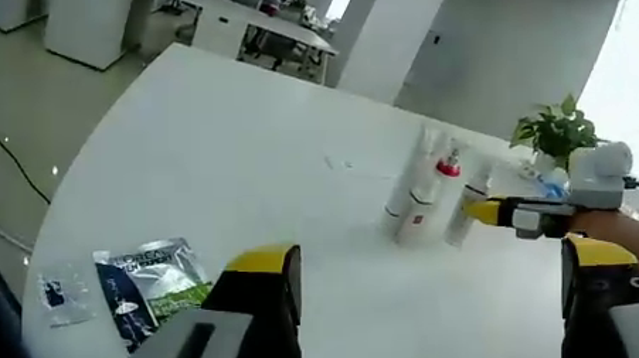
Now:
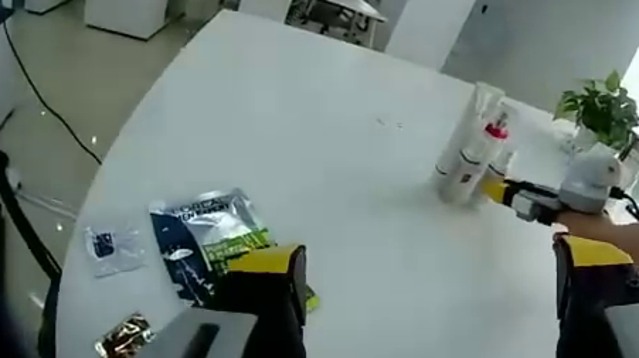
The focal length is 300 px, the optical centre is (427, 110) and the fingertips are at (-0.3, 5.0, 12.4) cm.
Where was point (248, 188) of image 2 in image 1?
[191, 238]
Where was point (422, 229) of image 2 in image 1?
[375, 275]
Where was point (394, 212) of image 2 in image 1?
[347, 255]
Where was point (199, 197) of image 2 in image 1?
[142, 247]
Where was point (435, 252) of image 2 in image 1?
[391, 299]
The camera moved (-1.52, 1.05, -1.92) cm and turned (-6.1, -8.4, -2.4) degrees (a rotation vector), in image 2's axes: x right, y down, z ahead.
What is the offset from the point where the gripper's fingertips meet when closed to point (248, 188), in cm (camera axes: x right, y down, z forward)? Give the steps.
Same point in image 1: (191, 238)
Lens distortion: too large to triangulate
Depth by eye ~ 28.6 cm
Right of the camera ~ -20.1 cm
Down from the camera ~ 8.9 cm
Offset = (right, down, depth) - fingertips = (-20.1, 8.9, 28.6) - (-0.3, 5.0, 12.4) = (-19.8, 3.9, 16.2) cm
Between the fingers? no
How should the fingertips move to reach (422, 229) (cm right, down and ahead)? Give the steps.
Same point in image 1: (375, 275)
Lens distortion: too large to triangulate
Depth by eye ~ 36.7 cm
Right of the camera ~ -0.6 cm
Down from the camera ~ 15.5 cm
Offset = (right, down, depth) - fingertips = (-0.6, 15.5, 36.7) - (-0.3, 5.0, 12.4) = (-0.3, 10.5, 24.3) cm
Between the fingers? no
